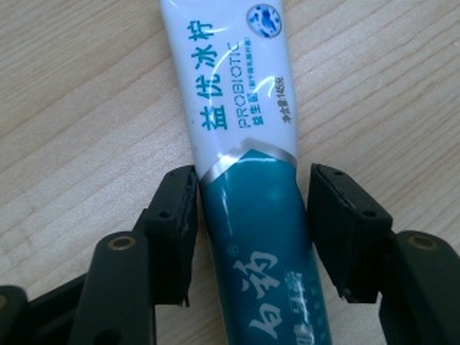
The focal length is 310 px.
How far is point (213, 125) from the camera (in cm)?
9.9
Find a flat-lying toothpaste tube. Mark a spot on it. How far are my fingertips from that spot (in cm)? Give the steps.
Where the fingertips would meet: pixel (248, 193), depth ≈ 11.4 cm
Flat-lying toothpaste tube: pixel (226, 32), depth ≈ 10.3 cm
Forward = object depth − fingertip depth = 10.3 − 11.4 = -1.1 cm
Right of the fingertips ≈ -0.8 cm
Down from the fingertips ≈ -5.4 cm
Distance = √(forward² + right² + down²) = √((-1.1)² + (-0.8)² + (-5.4)²) = 5.6 cm
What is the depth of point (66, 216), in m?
0.116
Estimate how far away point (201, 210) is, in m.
0.099
